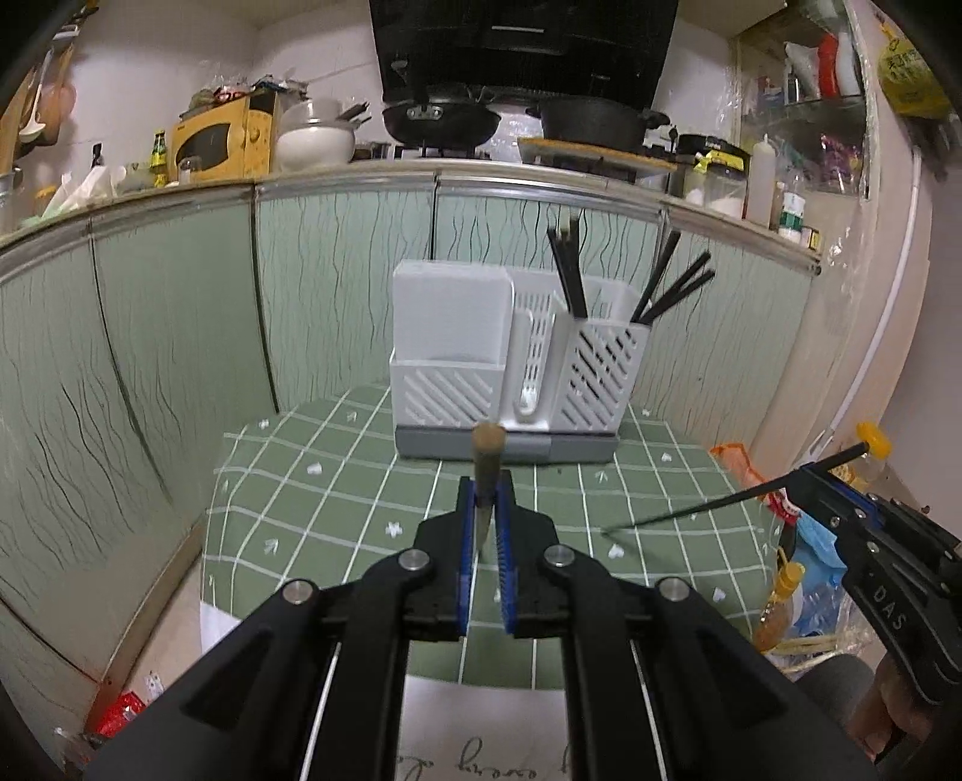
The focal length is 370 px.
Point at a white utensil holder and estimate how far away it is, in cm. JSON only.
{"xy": [559, 375], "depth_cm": 34.1}
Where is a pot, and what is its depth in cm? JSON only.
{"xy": [606, 123], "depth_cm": 68.0}
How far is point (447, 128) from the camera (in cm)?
73.5
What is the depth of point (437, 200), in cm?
64.0
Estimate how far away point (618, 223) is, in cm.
62.0
